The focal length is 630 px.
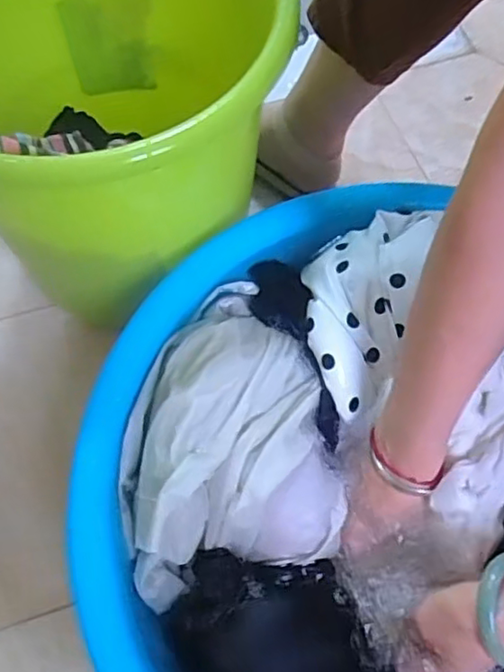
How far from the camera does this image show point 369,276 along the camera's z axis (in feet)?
1.549

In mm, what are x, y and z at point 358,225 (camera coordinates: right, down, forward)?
(90, -94, 529)

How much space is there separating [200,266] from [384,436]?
19.7cm

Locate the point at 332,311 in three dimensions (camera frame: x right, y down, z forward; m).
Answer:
(0.061, -0.019, 0.474)

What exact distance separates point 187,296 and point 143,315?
0.126ft

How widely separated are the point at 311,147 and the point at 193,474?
0.413 m

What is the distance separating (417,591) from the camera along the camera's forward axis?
1.395 feet

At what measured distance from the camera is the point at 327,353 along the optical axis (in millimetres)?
468

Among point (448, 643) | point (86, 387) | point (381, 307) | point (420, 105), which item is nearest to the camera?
point (448, 643)

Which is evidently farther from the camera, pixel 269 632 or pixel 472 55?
pixel 472 55

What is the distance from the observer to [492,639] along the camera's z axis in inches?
14.81

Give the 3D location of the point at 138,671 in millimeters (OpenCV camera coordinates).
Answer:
(-73, 216, 404)

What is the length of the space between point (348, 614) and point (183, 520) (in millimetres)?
132

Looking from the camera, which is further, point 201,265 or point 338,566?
point 201,265

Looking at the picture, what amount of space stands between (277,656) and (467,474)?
174 mm

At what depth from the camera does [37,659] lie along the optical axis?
0.537 meters

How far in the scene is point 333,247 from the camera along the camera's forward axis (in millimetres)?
508

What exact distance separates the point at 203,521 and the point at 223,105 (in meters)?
0.269

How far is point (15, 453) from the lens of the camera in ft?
1.951

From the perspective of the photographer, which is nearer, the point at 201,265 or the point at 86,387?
the point at 201,265

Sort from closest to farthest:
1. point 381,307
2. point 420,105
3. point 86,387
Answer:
1. point 381,307
2. point 86,387
3. point 420,105

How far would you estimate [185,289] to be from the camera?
501mm

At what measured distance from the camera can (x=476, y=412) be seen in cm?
44.2
